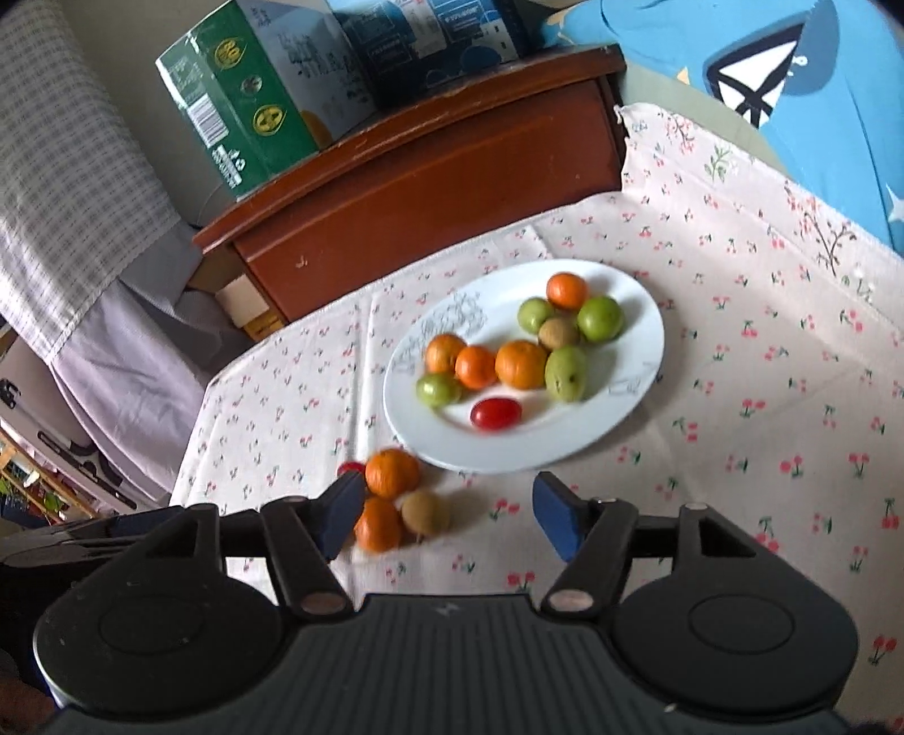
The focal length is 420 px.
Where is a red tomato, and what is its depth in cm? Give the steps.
Pixel: (496, 413)
Edge pixels: (470, 414), (522, 414)
Span in the image = 522 − 470 = 52 px
Actual span ≈ 3.2 cm
Distance from the camera = focal length × actual span ÷ span in the image = 420 × 3.2 ÷ 52 = 25.8 cm
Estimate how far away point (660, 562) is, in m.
0.15
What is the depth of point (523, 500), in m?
0.22
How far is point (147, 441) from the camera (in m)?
0.60
